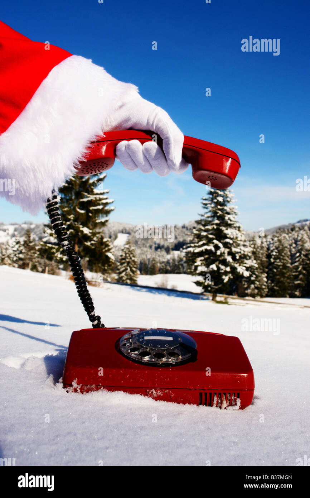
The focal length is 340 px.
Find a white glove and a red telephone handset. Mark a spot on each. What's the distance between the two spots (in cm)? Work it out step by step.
White glove: pixel (149, 150), depth ≈ 43.9 cm
Red telephone handset: pixel (193, 152), depth ≈ 44.3 cm
Difference across the image ≈ 5.8 cm
Depth difference = 44.3 - 43.9 = 0.4 cm
Straight-line distance = sqrt(difference across the image^2 + depth difference^2) = sqrt(5.8^2 + 0.4^2) = 5.8 cm
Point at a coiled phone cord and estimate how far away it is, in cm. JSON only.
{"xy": [72, 259], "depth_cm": 48.8}
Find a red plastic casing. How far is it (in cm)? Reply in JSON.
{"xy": [165, 382], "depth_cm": 34.8}
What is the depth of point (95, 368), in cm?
34.7
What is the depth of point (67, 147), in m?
0.40
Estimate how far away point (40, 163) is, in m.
0.39
